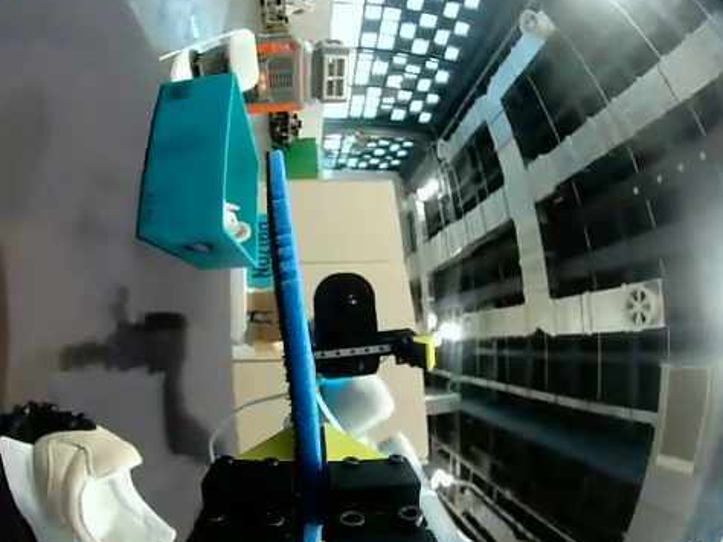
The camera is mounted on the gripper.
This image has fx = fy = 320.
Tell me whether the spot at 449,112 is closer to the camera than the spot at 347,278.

no

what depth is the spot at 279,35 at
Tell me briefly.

The depth is 2.36 m.

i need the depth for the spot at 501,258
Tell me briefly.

Depth: 6.36 m.

